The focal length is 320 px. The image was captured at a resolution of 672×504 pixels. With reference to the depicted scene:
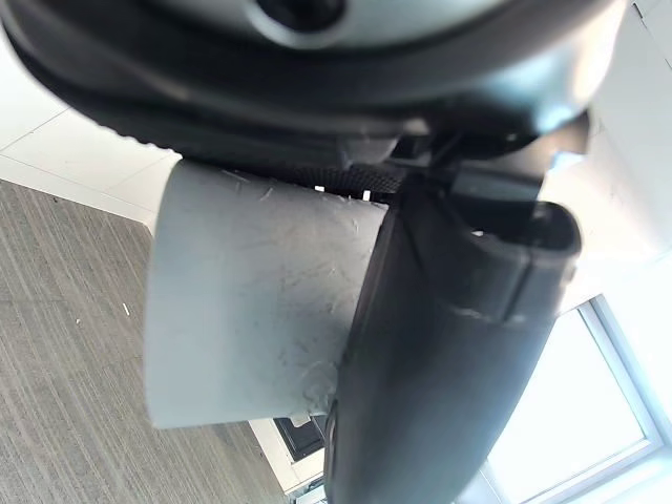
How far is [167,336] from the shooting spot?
0.265ft

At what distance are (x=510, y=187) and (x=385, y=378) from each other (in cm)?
4.3

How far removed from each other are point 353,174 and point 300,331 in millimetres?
44

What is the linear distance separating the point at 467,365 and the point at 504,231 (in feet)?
0.080

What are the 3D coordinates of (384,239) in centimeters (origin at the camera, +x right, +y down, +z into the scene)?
(0.7, -0.5, 6.5)

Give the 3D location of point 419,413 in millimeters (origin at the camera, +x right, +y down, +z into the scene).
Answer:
(14, 29, 63)

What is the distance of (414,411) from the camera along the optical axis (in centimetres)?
6.3

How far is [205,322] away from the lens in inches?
3.20

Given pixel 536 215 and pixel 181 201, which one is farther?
pixel 181 201

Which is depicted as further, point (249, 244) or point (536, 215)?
point (249, 244)

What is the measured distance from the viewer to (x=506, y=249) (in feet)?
0.164

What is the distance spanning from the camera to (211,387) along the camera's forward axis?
3.28 inches

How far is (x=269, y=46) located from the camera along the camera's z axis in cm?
4.5

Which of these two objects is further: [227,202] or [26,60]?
[227,202]

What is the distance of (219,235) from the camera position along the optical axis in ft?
0.269

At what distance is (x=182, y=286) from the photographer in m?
0.080

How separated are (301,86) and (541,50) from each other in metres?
0.034

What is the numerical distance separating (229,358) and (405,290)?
51mm

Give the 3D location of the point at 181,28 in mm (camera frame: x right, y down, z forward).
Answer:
(-23, -32, 43)

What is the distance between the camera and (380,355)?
0.066m

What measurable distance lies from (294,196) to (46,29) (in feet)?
0.184
